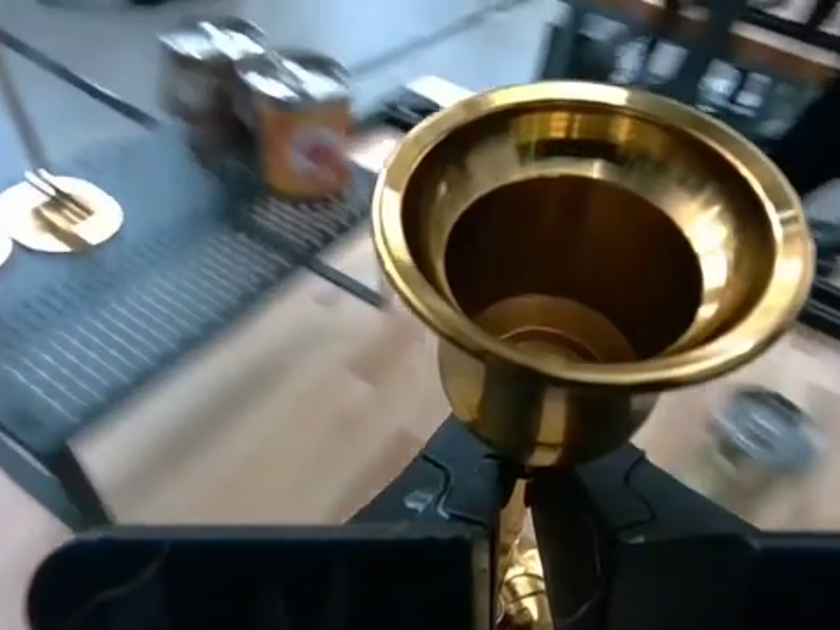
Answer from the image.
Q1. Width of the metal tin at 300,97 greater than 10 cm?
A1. no

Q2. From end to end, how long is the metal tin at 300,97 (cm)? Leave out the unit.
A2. 10.9

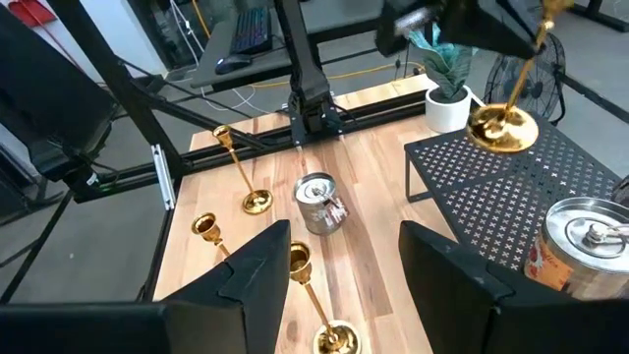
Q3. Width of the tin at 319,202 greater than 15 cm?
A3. no

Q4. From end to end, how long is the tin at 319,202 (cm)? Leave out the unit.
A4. 11.3

